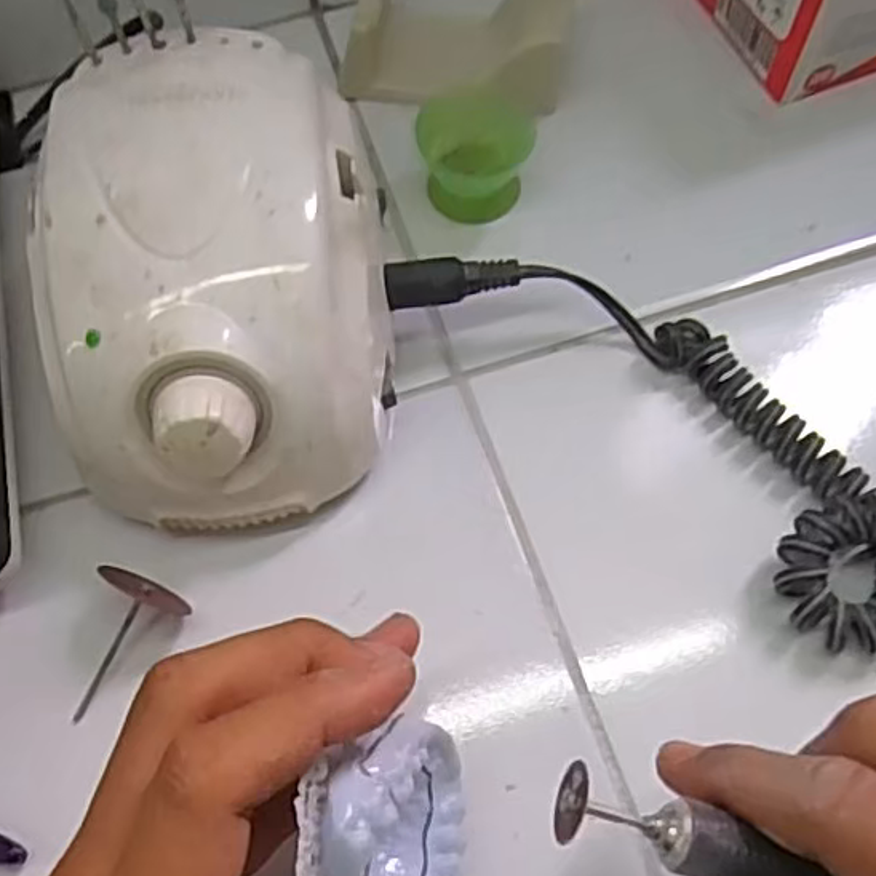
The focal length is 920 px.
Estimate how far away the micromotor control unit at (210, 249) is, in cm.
29.4
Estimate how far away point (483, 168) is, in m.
0.339
